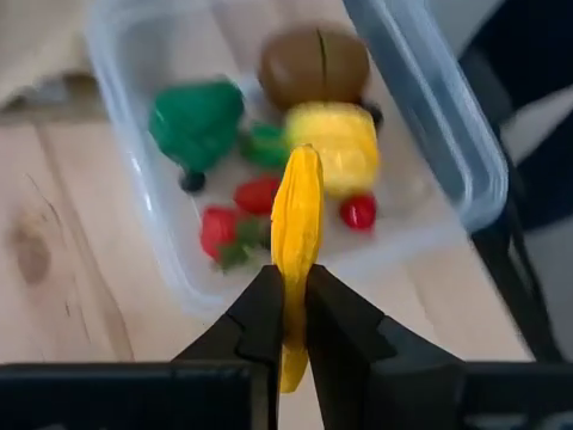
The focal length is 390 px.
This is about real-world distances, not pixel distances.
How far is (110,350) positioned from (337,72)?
0.653 feet

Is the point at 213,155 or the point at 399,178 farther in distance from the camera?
the point at 399,178

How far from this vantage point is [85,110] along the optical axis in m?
0.233

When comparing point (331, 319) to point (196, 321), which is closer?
point (331, 319)

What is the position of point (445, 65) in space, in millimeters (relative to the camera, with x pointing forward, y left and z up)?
(205, -82, 78)

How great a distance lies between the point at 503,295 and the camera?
0.256 meters

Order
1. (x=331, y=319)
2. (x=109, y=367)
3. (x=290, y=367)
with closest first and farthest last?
(x=109, y=367) < (x=331, y=319) < (x=290, y=367)

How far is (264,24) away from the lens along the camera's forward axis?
271 mm

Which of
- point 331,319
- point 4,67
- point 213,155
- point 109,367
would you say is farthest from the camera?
point 4,67

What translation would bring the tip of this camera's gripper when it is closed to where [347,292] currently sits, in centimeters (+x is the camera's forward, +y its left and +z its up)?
(-2.1, -1.0, 0.3)

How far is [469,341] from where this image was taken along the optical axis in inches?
9.63

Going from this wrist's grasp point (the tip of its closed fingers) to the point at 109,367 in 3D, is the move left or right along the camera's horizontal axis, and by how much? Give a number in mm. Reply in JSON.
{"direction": "left", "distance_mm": 20}

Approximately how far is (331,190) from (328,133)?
0.031m

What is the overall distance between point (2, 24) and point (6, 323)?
0.185 m

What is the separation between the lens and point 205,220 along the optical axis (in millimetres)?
213

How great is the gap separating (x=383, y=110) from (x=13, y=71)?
238 millimetres

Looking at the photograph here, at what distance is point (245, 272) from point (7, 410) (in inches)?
7.68

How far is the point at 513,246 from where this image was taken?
264 mm

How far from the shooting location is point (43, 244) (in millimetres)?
211

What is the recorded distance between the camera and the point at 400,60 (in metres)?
0.234

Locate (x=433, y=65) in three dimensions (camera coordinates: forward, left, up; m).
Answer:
(0.208, -0.077, 0.079)

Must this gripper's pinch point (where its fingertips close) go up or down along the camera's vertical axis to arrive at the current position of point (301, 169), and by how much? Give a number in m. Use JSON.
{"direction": "up", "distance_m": 0.033}

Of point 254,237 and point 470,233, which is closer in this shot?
point 254,237

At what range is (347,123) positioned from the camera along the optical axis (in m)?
0.211

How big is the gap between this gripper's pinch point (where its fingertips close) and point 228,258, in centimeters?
10.9

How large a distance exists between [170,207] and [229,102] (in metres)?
0.071

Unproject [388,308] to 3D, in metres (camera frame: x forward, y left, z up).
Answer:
(0.240, -0.062, -0.057)
